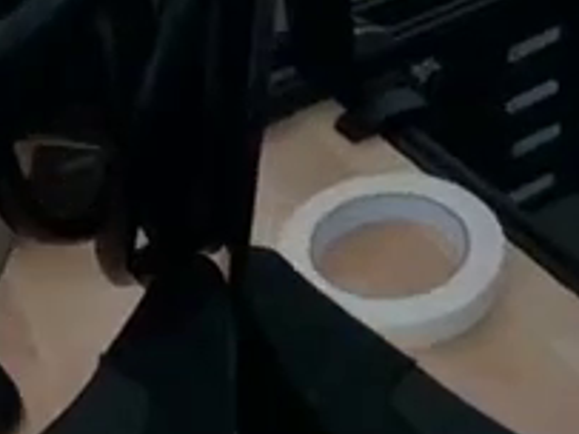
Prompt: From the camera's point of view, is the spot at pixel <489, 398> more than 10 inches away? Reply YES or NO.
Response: YES

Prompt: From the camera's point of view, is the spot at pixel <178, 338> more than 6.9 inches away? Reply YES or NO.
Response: NO

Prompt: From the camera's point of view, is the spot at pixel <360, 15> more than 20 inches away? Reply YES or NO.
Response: YES

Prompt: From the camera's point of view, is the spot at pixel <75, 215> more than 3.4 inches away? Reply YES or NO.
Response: YES

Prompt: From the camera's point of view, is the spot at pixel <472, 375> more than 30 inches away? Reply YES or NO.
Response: NO

